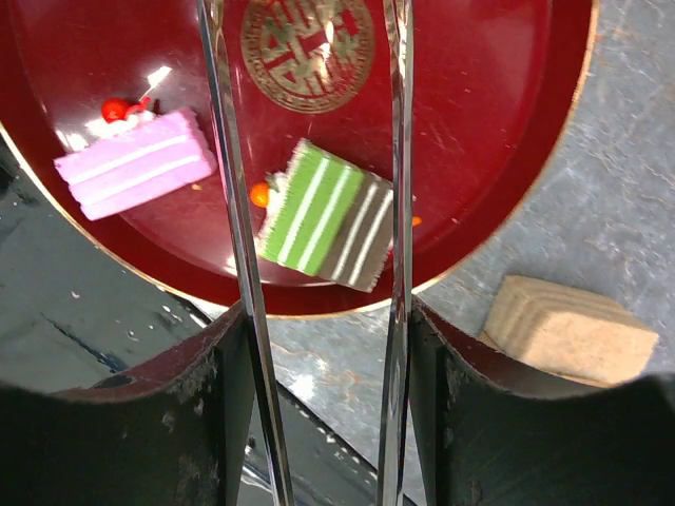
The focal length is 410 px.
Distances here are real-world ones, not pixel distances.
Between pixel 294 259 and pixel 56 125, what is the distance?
5.47 inches

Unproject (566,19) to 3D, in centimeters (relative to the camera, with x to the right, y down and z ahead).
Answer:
(12.8, -13.0, 22.6)

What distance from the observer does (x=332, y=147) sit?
23.8cm

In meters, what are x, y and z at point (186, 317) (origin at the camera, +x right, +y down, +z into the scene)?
(-0.094, 0.040, 0.260)

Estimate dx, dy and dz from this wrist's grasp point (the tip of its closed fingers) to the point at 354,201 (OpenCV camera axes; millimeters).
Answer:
(12, -46, 75)

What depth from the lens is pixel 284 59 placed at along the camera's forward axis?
21.8 cm

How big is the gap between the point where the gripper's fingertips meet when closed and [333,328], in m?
0.138

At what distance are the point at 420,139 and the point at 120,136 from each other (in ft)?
0.527

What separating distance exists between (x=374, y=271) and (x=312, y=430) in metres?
0.145

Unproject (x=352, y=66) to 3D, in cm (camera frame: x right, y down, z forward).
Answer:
(0.9, -10.3, 22.5)

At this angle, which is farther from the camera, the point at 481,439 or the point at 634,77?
the point at 634,77

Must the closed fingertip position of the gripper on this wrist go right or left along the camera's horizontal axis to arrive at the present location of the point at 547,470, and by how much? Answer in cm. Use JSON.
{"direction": "right", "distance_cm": 3.1}

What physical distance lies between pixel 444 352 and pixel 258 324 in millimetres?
63

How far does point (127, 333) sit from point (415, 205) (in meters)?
0.197

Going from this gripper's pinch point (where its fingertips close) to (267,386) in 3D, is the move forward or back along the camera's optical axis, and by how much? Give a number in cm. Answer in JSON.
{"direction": "back", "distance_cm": 2.0}

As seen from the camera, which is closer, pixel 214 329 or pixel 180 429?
pixel 180 429

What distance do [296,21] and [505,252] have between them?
0.651ft

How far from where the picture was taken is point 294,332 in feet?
0.914

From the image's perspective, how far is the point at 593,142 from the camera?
27.2cm

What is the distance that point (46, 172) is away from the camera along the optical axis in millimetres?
199

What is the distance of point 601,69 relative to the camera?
0.256 m

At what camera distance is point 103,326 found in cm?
25.1

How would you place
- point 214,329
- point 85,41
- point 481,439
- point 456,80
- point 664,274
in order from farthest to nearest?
point 664,274
point 456,80
point 85,41
point 214,329
point 481,439

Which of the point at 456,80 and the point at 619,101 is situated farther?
the point at 619,101

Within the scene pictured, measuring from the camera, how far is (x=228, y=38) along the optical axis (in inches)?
8.25

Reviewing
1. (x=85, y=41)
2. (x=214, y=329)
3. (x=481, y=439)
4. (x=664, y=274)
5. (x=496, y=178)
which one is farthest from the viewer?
(x=664, y=274)

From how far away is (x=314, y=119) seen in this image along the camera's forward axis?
0.231 meters
